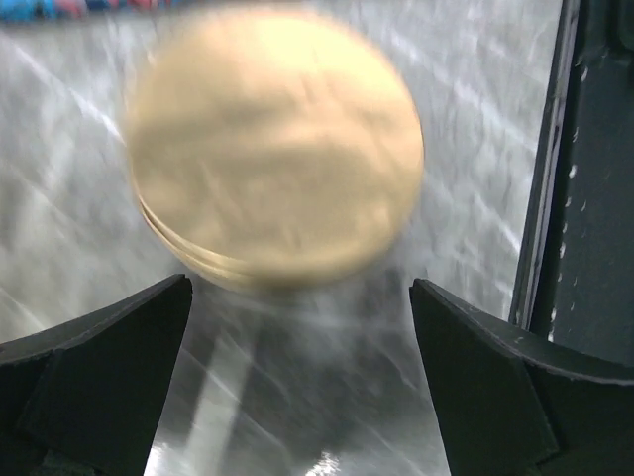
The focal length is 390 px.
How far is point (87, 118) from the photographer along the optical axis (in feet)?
0.559

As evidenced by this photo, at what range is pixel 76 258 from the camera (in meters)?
0.155

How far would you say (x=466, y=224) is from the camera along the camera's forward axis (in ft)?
0.585

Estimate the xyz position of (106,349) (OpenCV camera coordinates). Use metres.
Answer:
(-0.050, 0.026, 0.091)

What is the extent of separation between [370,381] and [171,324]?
8.1 centimetres

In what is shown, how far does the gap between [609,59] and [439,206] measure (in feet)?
0.445

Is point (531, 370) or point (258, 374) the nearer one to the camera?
point (531, 370)

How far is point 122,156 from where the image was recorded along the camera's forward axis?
0.551ft

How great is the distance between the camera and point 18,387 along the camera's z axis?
6.5 cm

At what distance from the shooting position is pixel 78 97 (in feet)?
0.565

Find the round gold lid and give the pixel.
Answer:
(272, 150)

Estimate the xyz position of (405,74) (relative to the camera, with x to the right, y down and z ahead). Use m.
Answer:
(0.045, -0.083, 0.194)

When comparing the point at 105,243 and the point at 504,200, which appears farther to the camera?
the point at 504,200

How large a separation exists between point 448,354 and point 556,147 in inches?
5.64

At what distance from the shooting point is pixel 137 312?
0.106 m

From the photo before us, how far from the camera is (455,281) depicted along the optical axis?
17.1cm

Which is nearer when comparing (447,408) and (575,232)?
(447,408)

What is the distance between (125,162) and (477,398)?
0.525 ft
